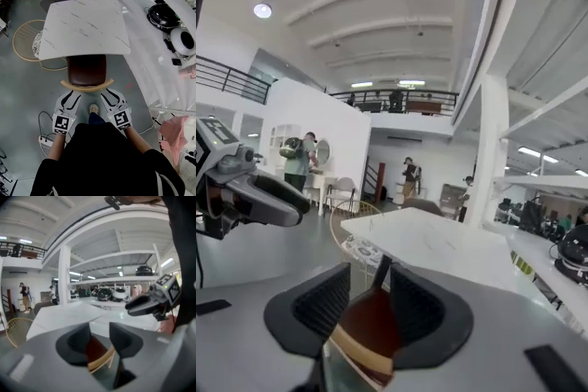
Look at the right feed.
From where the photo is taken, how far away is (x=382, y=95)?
12.711 feet

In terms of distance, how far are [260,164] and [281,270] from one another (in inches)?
148.51

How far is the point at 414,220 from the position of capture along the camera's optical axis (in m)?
0.824

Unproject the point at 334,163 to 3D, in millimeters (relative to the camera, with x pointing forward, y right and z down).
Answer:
(2689, -1171, -671)

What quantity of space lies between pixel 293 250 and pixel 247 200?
163.7cm

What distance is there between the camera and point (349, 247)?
86.1 centimetres

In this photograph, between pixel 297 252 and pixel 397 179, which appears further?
pixel 397 179

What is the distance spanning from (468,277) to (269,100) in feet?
17.796

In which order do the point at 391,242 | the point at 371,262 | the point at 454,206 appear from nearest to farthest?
the point at 391,242 → the point at 371,262 → the point at 454,206

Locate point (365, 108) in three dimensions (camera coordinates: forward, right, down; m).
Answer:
(4.041, -0.784, -2.830)

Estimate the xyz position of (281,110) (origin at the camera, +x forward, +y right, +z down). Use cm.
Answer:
(268.9, -287.4, -233.2)

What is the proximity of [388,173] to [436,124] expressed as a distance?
7.225 ft

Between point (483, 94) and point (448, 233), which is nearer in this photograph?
point (448, 233)

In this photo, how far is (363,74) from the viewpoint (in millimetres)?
5090

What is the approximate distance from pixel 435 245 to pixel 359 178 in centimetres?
232.3

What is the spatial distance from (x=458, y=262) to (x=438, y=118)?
388.0 centimetres

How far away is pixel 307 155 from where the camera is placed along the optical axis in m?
2.035

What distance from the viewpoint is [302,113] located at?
2621 millimetres

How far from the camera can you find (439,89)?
5016 millimetres

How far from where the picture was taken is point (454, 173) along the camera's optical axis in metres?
4.521

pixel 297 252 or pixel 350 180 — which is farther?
pixel 350 180

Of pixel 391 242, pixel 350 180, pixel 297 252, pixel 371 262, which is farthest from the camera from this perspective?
pixel 350 180

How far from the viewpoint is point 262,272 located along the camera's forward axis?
833 millimetres
